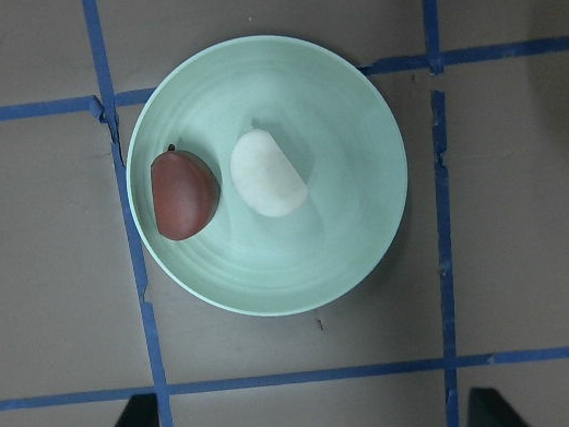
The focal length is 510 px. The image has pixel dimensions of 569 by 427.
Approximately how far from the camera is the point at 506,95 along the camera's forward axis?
1.231 ft

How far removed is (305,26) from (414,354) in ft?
0.890

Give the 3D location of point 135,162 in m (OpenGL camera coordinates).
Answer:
(-0.106, 0.037, -0.359)

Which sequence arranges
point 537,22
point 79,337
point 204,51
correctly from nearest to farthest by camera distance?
point 204,51 < point 537,22 < point 79,337

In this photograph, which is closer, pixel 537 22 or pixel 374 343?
pixel 537 22

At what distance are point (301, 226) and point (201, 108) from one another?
11.6 cm

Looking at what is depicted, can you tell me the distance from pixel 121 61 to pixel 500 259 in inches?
12.79

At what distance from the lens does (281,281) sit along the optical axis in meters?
0.395

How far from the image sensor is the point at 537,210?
39.4 centimetres

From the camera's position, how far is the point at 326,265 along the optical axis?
0.392 meters

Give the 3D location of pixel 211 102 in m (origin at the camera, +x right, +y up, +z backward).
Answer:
(-0.053, 0.081, -0.369)

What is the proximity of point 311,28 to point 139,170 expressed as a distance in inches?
6.28

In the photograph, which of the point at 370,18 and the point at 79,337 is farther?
the point at 79,337

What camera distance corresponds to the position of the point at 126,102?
0.373 metres

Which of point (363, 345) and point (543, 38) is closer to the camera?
point (543, 38)

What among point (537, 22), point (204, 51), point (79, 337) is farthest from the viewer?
point (79, 337)

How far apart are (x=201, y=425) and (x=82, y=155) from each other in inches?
9.69

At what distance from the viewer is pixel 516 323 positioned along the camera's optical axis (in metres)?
0.414

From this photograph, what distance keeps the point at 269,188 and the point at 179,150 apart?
79 mm

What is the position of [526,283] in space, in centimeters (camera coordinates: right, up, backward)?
(19.2, -5.6, -40.7)

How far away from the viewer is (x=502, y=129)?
380 millimetres

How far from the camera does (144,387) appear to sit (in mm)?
423

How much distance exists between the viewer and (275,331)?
0.413 meters
